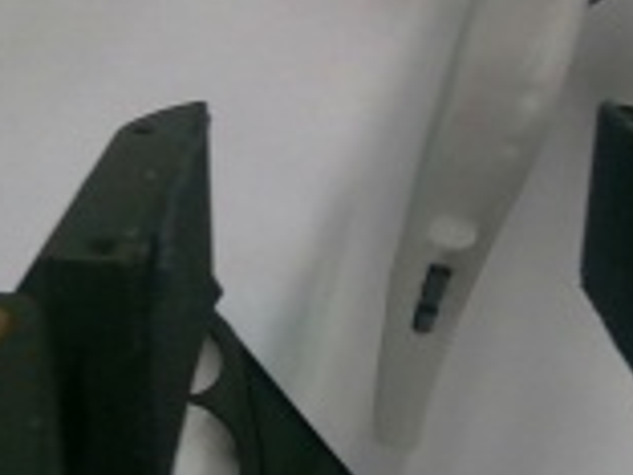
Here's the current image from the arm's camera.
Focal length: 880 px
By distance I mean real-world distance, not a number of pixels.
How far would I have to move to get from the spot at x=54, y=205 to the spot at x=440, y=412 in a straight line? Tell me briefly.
Looks like 120 mm.
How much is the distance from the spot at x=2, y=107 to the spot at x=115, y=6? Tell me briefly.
Around 52 mm.
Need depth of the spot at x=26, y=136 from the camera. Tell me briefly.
The depth is 243 mm.
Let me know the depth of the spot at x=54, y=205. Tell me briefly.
I'd estimate 237 mm.
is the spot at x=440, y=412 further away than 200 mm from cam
yes
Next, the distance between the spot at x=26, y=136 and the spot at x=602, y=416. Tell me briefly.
It's about 186 mm.
